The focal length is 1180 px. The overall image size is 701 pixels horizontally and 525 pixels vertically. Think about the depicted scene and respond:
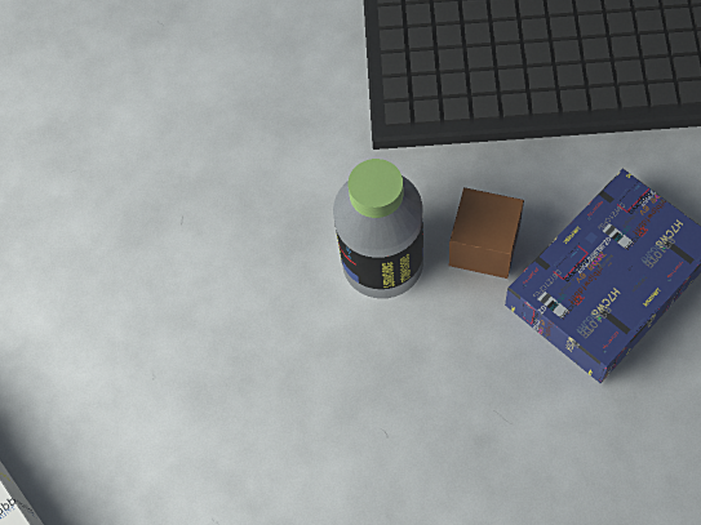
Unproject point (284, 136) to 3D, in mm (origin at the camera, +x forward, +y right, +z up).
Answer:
(778, -43, 84)

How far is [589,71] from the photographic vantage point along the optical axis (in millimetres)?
763

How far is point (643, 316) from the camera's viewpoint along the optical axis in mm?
680

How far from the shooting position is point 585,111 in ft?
2.472

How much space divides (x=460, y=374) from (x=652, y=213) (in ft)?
0.496

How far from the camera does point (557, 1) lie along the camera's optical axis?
0.787 meters

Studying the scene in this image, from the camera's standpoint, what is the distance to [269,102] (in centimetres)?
78.9

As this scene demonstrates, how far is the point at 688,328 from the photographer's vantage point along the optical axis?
2.316 ft

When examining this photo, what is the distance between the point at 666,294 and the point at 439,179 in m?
0.163

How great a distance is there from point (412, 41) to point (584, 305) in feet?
0.716

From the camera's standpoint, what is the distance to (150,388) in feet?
2.336

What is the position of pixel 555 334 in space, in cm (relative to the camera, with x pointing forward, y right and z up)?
(69.0, 12.1, -4.2)

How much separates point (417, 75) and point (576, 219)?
0.490ft

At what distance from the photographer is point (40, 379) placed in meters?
0.719
